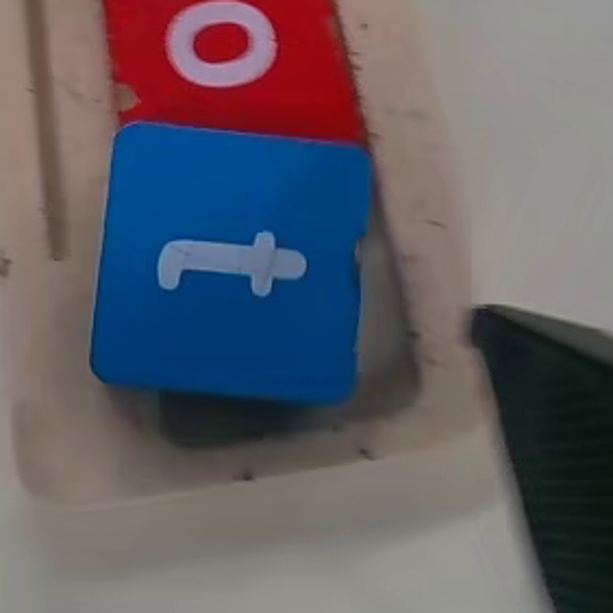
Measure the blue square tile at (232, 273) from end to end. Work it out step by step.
Actual size ≈ 3.2 cm
Endpoints: (220, 395), (246, 136)
Apparent size = √((246 - 220)² + (395 - 136)²) = 260 px
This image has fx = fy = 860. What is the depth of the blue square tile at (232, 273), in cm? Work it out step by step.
Distance = focal length · actual size / apparent size = 860 · 3.2 / 260 = 10.6 cm
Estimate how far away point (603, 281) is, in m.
0.119
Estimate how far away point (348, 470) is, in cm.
11.3
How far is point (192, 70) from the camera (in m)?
0.120
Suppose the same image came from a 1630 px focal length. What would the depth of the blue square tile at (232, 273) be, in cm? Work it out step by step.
Distance = focal length · actual size / apparent size = 1630 · 3.2 / 260 = 20.1 cm
